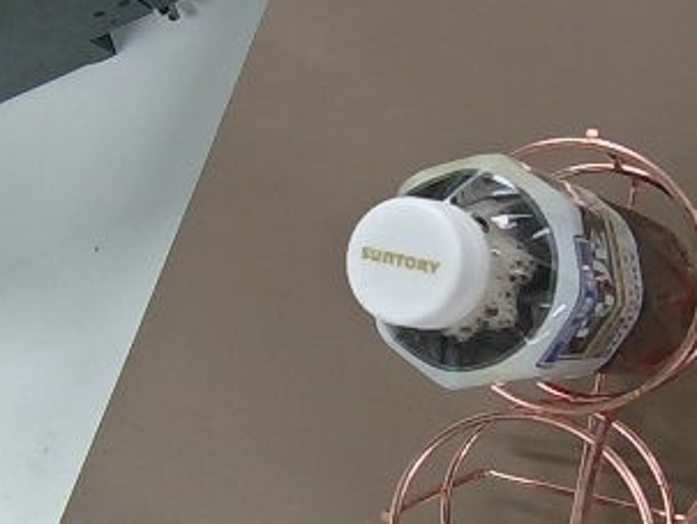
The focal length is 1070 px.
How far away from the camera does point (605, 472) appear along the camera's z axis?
453 millimetres

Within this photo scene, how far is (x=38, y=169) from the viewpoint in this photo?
2.192ft

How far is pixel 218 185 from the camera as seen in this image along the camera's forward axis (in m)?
0.509

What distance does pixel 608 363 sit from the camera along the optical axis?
1.204ft

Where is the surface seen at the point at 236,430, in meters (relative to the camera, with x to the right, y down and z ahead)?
(-0.052, 0.078, 0.501)

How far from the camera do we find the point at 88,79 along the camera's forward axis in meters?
0.658

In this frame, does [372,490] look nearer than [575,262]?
No

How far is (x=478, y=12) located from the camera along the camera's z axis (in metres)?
0.478

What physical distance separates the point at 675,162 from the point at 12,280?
0.413 m

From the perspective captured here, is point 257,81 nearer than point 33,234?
Yes

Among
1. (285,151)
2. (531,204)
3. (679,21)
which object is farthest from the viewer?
(285,151)

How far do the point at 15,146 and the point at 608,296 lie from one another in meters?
0.457

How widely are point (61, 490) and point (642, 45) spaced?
0.429 meters

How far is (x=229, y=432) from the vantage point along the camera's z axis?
0.502 m

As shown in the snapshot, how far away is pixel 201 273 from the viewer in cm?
50.9

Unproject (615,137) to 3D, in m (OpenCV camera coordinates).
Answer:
(0.115, -0.054, 0.459)

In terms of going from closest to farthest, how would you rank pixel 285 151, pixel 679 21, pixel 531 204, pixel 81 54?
pixel 531 204
pixel 679 21
pixel 285 151
pixel 81 54

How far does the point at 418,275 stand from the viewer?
0.280 metres

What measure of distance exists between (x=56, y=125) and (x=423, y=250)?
1.438 ft

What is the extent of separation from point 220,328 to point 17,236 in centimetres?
22.4

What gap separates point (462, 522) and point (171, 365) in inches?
6.10

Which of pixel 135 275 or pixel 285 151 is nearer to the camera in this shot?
pixel 285 151

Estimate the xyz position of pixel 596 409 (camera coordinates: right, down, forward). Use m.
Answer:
(0.100, 0.059, 0.424)
